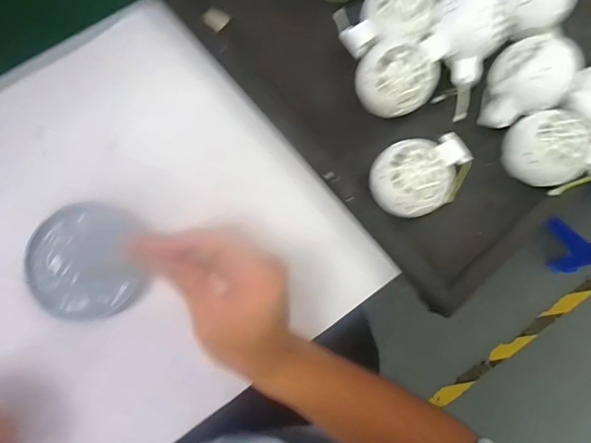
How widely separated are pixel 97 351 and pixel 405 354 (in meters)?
0.883

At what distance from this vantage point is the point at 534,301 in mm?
1052

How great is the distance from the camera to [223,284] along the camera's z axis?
240 mm

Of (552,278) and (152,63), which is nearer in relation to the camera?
(152,63)

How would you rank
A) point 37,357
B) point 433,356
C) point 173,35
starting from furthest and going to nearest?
point 433,356, point 173,35, point 37,357

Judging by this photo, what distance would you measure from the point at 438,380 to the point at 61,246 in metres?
0.983

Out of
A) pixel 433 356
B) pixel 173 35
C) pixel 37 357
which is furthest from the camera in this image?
pixel 433 356

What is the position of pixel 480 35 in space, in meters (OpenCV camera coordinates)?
(0.158, -0.158, 0.322)

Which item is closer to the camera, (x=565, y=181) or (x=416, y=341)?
(x=565, y=181)

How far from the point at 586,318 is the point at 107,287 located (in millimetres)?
1174

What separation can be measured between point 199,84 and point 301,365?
0.942 ft

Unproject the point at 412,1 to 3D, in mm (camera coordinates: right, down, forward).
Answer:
(98, -185, 319)

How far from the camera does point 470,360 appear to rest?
1.014 m

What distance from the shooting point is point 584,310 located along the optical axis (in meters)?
1.019

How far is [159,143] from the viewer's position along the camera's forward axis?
426mm

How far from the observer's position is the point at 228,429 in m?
0.385

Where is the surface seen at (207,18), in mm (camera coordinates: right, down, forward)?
(-85, -196, 366)

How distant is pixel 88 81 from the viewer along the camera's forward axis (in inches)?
15.72

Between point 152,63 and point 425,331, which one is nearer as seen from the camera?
point 152,63

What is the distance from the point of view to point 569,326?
1.021 meters

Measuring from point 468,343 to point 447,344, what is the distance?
2.16 inches

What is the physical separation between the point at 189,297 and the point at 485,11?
12.90 inches

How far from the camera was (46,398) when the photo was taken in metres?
0.318
